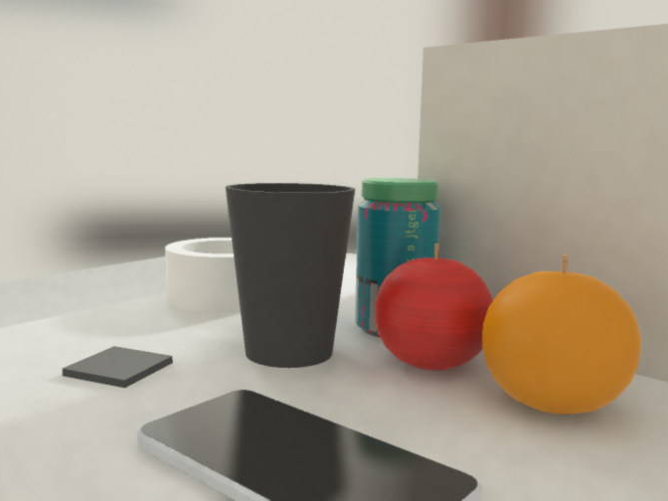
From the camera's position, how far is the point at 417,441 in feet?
1.047

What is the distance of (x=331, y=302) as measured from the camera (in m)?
0.421

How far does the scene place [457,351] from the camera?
1.284 ft

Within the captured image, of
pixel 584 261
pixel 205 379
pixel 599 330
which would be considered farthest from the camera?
pixel 584 261

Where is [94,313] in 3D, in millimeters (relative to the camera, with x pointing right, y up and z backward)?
(-199, -52, -534)

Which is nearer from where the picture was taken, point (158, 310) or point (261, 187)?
point (261, 187)

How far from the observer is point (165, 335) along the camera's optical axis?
48.0 cm

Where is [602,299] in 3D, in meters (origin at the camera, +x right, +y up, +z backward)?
(0.138, -0.025, -0.330)

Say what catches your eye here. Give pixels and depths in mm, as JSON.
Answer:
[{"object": "cup", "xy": [289, 267], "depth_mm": 398}, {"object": "tile", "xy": [117, 366], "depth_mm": 400}, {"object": "phone", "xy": [294, 455], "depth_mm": 286}, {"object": "jar", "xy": [392, 236], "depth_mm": 464}]

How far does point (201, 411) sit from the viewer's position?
33.0cm

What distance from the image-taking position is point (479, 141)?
480mm

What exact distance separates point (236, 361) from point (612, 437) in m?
0.232

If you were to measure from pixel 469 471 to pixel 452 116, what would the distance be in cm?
28.9

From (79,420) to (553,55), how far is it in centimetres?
37.2

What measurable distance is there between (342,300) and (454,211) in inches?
5.84

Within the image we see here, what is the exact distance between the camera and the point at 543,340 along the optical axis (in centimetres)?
32.4

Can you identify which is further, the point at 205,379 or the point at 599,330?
the point at 205,379

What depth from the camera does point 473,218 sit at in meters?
0.491
